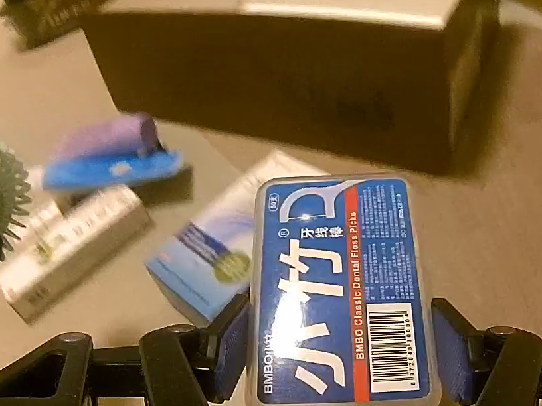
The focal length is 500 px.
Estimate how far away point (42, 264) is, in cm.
30.2
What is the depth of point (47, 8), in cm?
63.1
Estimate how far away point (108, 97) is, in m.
0.500
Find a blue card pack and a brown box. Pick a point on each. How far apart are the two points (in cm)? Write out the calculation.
Blue card pack: at (340, 345), depth ≈ 12.1 cm
Brown box: at (343, 40), depth ≈ 30.3 cm
Difference in the image plane ≈ 13.3 cm
Depth difference = 30.3 - 12.1 = 18.2 cm
Straight-line distance = √(difference in the image plane² + depth difference²) = √(13.3² + 18.2²) = 22.5 cm
